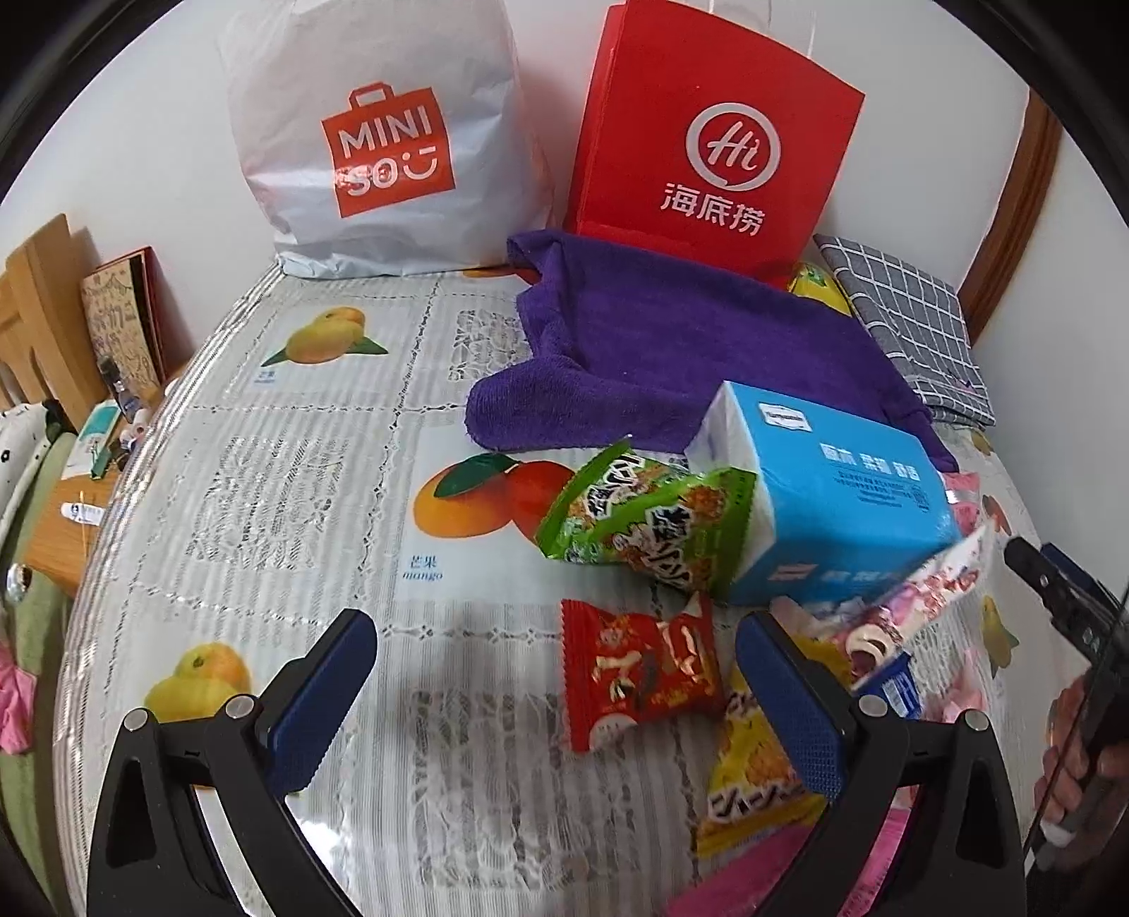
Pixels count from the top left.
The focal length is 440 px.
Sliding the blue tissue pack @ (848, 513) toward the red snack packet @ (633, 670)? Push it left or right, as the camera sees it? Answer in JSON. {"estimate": "left"}
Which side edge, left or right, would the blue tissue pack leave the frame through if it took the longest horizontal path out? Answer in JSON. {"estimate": "left"}
